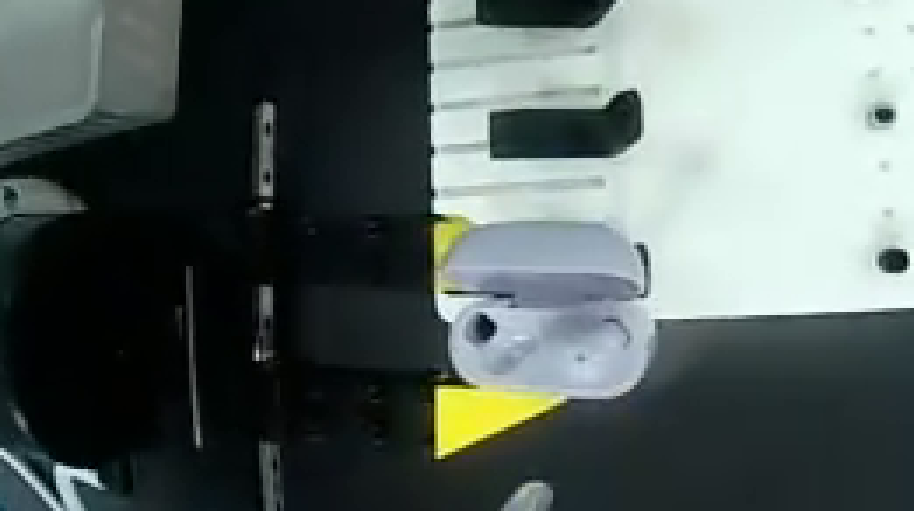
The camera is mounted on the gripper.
<question>To pick up the case, how wide is it across in cm?</question>
<answer>4.9 centimetres or so.</answer>
<question>Compute the depth of the case in camera coordinates. Measure in cm.</question>
<answer>Maybe 17.8 centimetres.</answer>
